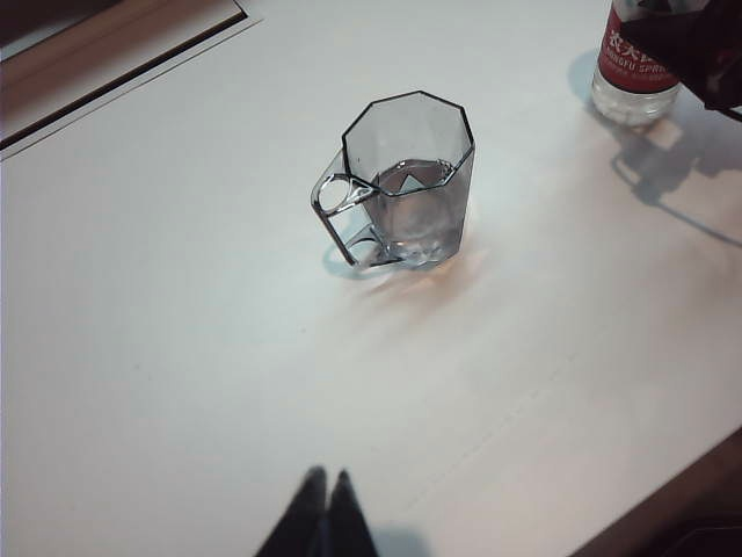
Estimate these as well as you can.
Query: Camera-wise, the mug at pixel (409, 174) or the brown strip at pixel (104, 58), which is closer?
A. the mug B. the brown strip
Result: A
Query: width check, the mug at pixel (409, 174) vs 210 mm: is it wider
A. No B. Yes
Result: A
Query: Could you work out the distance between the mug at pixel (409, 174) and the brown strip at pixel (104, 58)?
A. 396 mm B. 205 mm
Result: A
